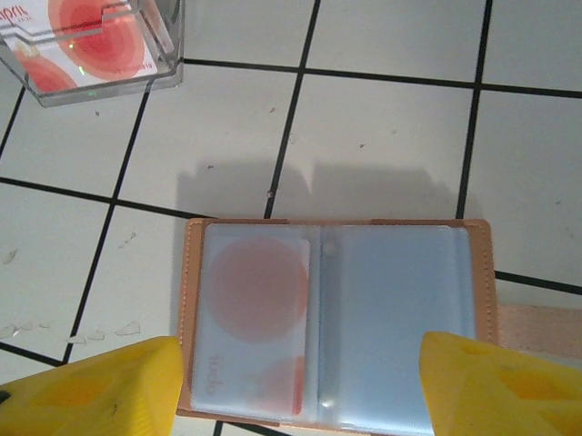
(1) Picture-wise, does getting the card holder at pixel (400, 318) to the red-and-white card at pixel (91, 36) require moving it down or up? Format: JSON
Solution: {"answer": "up"}
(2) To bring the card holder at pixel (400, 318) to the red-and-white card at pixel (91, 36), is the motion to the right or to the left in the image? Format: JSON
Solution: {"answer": "left"}
